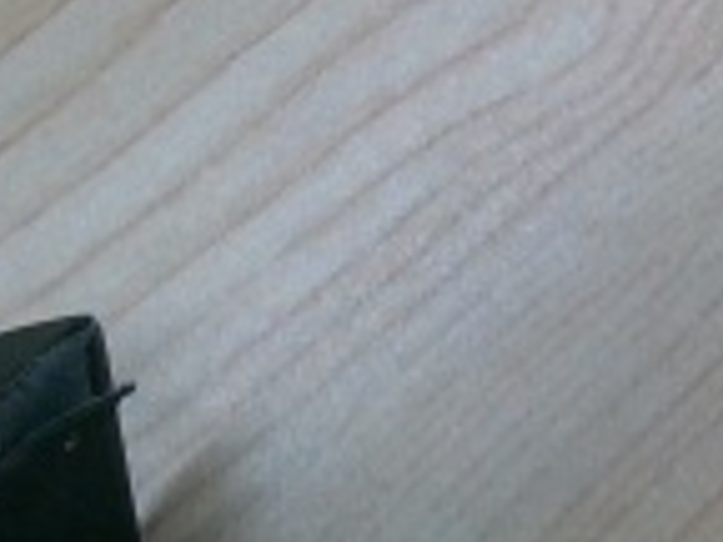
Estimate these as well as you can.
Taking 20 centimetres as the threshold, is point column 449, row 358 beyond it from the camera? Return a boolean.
False
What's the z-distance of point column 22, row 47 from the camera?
13.1 centimetres
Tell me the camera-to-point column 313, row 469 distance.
10.3 centimetres
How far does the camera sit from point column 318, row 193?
11.6 centimetres
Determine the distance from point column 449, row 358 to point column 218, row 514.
2.6 centimetres
